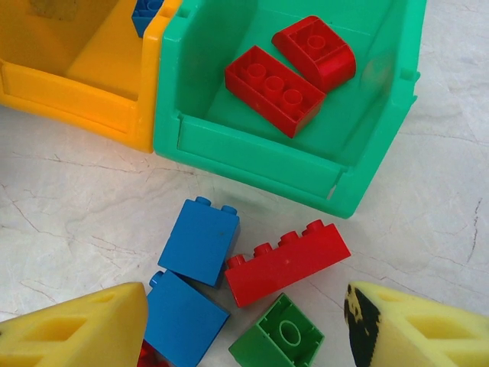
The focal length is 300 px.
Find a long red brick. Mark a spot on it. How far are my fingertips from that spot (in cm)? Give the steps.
Where the fingertips would meet: at (245, 297), depth: about 9.3 cm
Long red brick: at (287, 261), depth: about 15.2 cm
Forward = object depth - fingertip depth = 15.2 - 9.3 = 5.9 cm
Right of the fingertips: about 2.2 cm
Down from the fingertips: about 0.4 cm
Distance = sqrt(forward^2 + right^2 + down^2) = sqrt(5.9^2 + 2.2^2 + 0.4^2) = 6.3 cm
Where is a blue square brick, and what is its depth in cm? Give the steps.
Location: (200, 241)
Edges: (186, 276), (215, 208)
Size in the image = sqrt((215 - 186)^2 + (276 - 208)^2) = 74 px
Actual size: about 3.8 cm
Distance = focal length * actual size / size in the image = 300 * 3.8 / 74 = 15.4 cm
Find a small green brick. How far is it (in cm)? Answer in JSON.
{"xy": [277, 340], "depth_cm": 14.8}
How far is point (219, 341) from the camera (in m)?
0.168
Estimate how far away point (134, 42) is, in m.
0.246
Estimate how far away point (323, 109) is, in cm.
21.9
